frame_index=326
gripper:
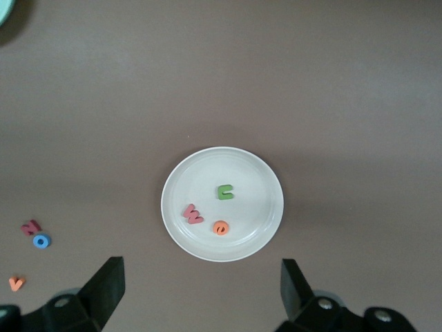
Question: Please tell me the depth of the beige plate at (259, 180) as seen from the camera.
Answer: around 43.8 centimetres

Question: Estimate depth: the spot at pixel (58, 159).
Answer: around 43.4 centimetres

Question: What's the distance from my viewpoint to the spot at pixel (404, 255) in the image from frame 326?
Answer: around 48.7 centimetres

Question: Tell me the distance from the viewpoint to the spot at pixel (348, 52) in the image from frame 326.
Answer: around 40.7 centimetres

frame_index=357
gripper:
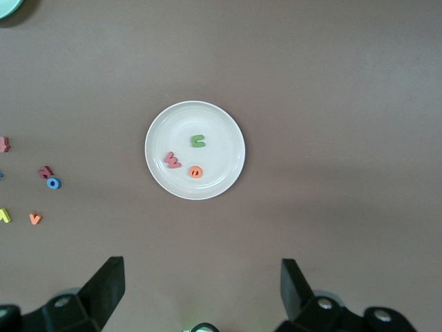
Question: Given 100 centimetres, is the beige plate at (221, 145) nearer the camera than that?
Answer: yes

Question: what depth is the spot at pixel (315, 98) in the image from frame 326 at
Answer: around 42.1 centimetres

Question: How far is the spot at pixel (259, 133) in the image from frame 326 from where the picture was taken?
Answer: around 43.1 centimetres

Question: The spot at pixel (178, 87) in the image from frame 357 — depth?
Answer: around 52.1 centimetres

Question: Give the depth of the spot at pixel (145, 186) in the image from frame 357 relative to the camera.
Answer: around 57.6 centimetres

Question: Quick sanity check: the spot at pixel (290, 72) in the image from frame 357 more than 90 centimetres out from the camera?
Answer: no

